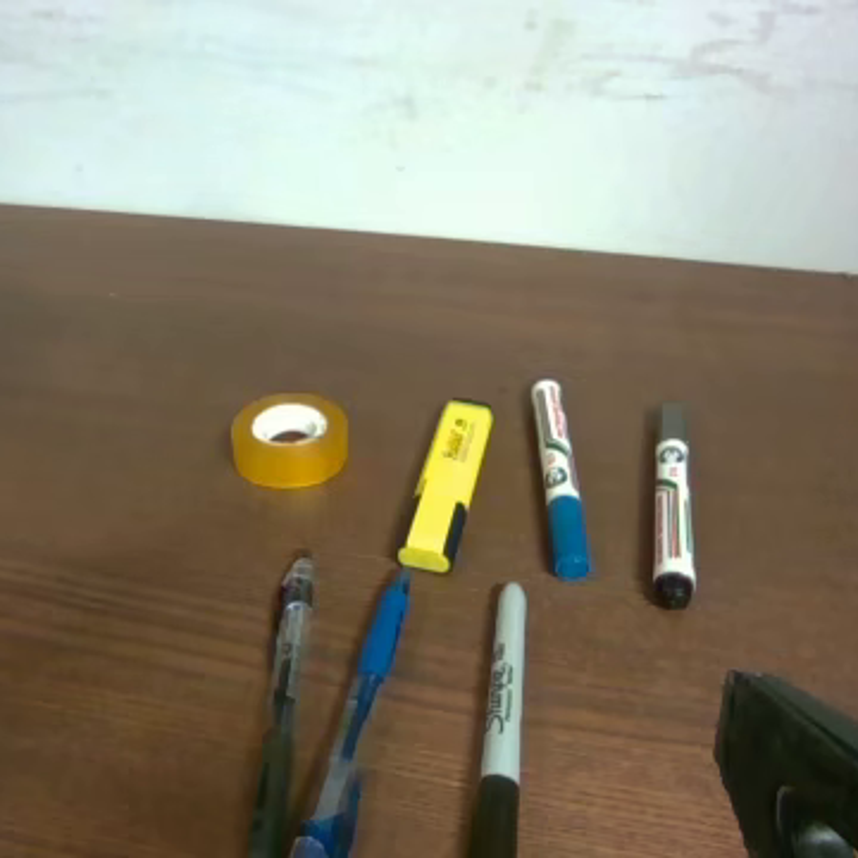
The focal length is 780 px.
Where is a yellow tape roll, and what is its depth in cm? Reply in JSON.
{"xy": [291, 425], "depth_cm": 38.4}
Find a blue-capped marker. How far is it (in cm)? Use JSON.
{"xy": [561, 485], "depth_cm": 34.9}
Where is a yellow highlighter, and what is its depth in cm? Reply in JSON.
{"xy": [456, 456], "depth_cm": 36.8}
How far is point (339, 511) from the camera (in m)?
0.355
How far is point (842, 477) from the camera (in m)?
0.381
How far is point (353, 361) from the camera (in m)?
0.460
